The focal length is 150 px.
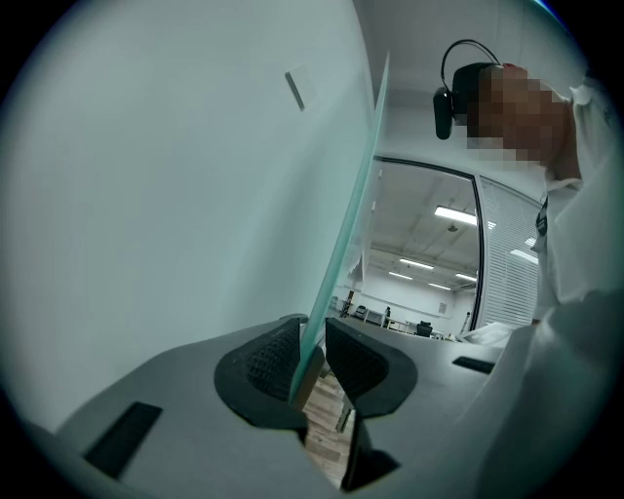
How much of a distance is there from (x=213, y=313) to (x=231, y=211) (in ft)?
0.406

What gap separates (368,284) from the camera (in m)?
6.697

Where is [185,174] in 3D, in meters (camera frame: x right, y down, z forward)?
(-0.112, -0.065, 0.099)

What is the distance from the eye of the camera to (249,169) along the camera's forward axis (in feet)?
0.511

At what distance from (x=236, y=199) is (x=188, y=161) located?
65 mm

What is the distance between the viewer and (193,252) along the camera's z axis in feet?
0.403

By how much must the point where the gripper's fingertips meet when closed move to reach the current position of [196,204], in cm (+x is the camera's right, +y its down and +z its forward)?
(-11.7, -9.5, 0.6)

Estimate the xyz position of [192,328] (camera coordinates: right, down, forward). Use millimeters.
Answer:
(-135, 92, 127)

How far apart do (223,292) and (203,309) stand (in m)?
0.031

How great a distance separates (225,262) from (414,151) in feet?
5.075

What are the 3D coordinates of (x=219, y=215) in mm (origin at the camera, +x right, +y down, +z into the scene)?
(-98, -35, 141)

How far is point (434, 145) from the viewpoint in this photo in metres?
0.927

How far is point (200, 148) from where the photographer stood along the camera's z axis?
0.332 ft

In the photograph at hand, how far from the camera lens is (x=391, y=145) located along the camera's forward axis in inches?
42.06

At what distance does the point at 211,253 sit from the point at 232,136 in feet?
0.423

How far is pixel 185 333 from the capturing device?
12.0 centimetres

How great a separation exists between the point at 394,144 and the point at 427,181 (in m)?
2.102

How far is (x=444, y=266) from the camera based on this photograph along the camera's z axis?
4665 millimetres

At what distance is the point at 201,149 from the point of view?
4.04 inches
